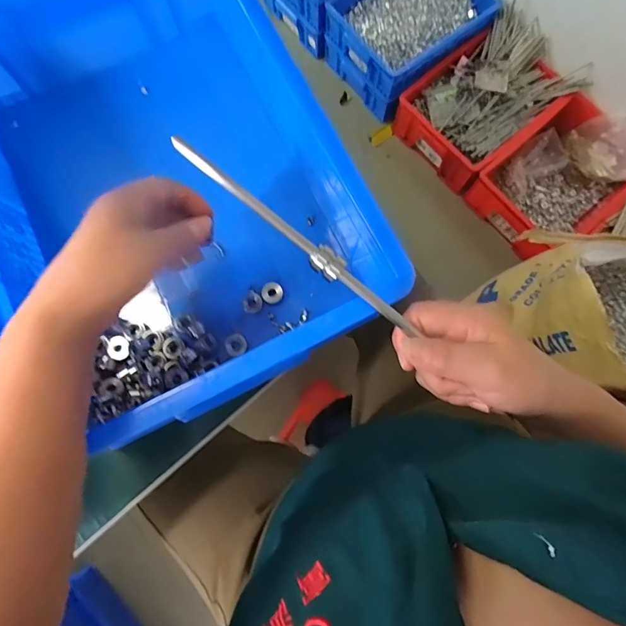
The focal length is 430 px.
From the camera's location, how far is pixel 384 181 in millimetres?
1334

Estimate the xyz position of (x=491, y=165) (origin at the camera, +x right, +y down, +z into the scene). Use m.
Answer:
(0.525, -0.437, 1.232)

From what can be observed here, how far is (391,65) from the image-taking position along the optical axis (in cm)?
118.3

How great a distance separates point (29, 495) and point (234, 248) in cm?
25.4

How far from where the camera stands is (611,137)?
1.144 m

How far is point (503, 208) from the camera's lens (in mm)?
1144

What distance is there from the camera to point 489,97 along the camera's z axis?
1.198 metres

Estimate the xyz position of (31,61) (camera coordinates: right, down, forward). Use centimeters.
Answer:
(-28.4, -25.5, 42.2)

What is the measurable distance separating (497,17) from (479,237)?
67.1cm

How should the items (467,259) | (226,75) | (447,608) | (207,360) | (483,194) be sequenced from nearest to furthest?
1. (447,608)
2. (207,360)
3. (226,75)
4. (483,194)
5. (467,259)

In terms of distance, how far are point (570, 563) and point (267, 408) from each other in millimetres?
848

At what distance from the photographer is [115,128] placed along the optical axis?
0.472 m

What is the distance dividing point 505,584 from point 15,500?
255 mm

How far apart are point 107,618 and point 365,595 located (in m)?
1.049

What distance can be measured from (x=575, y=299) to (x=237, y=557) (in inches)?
22.93

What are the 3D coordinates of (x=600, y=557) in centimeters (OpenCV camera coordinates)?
(11.5, 9.8, 17.4)

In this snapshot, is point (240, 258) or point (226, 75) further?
point (226, 75)

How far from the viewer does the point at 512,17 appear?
4.098 feet

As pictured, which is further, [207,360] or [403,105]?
[403,105]

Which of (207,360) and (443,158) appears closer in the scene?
(207,360)

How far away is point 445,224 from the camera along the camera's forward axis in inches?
51.69

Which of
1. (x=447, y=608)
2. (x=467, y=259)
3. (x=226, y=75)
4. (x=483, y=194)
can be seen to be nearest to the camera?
(x=447, y=608)

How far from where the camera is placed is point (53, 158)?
46.7cm
